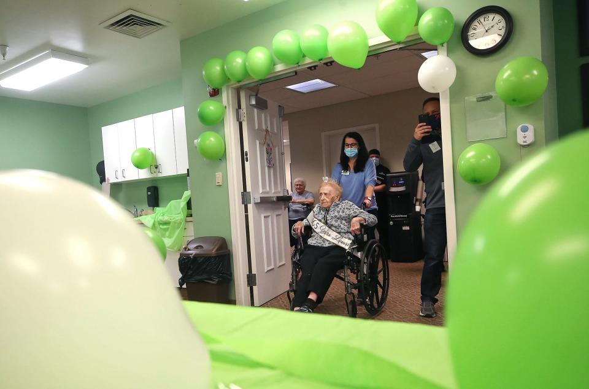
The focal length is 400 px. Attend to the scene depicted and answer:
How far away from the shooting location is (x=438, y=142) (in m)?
2.93

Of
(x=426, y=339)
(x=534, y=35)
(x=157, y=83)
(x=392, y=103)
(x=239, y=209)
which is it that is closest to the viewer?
(x=426, y=339)

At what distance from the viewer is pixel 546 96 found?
2.43 m

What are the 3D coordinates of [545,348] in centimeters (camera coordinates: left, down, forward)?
(-24, 15, 38)

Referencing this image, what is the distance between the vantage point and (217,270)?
3447 mm

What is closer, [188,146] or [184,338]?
[184,338]

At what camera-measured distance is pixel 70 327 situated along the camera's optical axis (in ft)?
1.58

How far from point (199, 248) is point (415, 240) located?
3.03 metres

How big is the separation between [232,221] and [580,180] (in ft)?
10.8

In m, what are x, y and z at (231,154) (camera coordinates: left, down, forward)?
(0.55, -0.35, 3.51)

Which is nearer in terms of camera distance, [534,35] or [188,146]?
[534,35]

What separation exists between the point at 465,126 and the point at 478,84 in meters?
0.27

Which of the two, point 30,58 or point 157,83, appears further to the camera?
point 157,83

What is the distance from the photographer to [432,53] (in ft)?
16.3

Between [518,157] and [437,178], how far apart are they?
22.7 inches

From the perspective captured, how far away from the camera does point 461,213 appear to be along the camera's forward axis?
8.47ft

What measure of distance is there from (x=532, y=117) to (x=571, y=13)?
101 centimetres

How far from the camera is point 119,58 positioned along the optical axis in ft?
13.8

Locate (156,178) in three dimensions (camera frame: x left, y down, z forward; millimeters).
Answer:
(1871, -221, 5414)

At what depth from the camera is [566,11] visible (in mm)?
2748

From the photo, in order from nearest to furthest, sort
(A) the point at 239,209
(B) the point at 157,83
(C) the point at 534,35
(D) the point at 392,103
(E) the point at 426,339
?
(E) the point at 426,339, (C) the point at 534,35, (A) the point at 239,209, (B) the point at 157,83, (D) the point at 392,103

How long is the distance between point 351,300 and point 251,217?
4.13ft

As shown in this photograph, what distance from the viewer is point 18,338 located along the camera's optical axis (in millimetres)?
472
